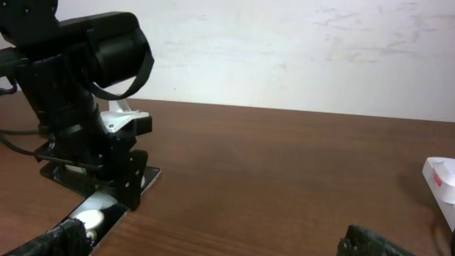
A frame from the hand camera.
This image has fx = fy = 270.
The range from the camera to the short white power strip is 29.3cm.
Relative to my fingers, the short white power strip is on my right.
